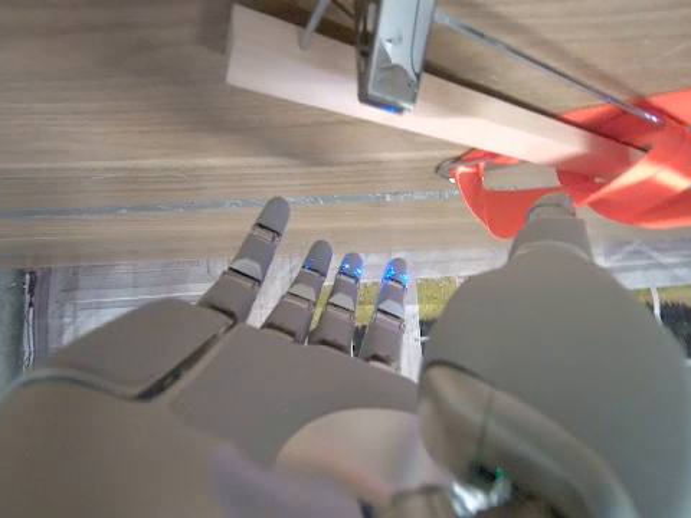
Q1. What is the distance between the camera and point (172, 190)?
[A] 28.0cm
[B] 14.7cm
A1. A

Q2. Please tell me the depth of point (209, 261) as seen from the camera.
[A] 109.1cm
[B] 30.0cm
[C] 57.2cm
[D] 208.2cm
A2. C

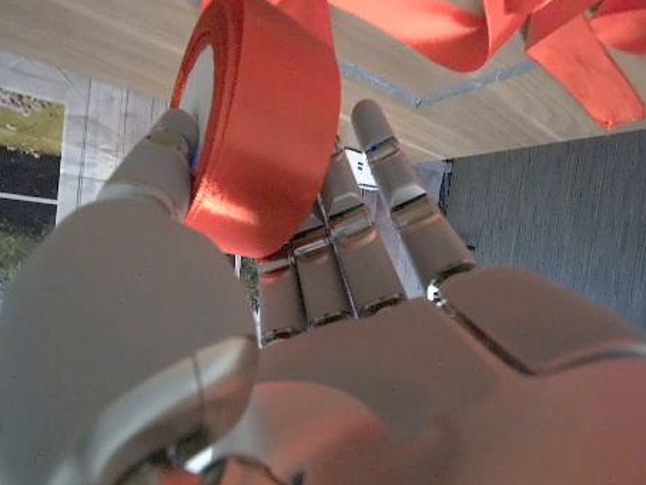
Q3. What is the distance between the camera and the orange ribbon roll @ (255, 113)?
[A] 6.4cm
[B] 9.0cm
[C] 4.5cm
A3. B

Q4. Please tell me the depth of point (494, 198) as seen from the camera.
[A] 108.6cm
[B] 279.2cm
[C] 447.7cm
[D] 174.1cm
A4. D

